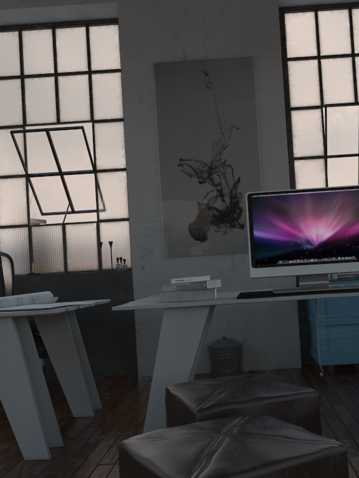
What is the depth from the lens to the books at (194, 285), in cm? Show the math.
Opposite edges: (159, 289), (221, 283)
True size across the view: about 31.0 cm
Apparent size = sqrt((221 - 159)^2 + (289 - 283)^2) = 62 px
Focal length: about 550 px
Distance = focal length * true size / apparent size = 550 * 31.0 / 62 = 275.0 cm
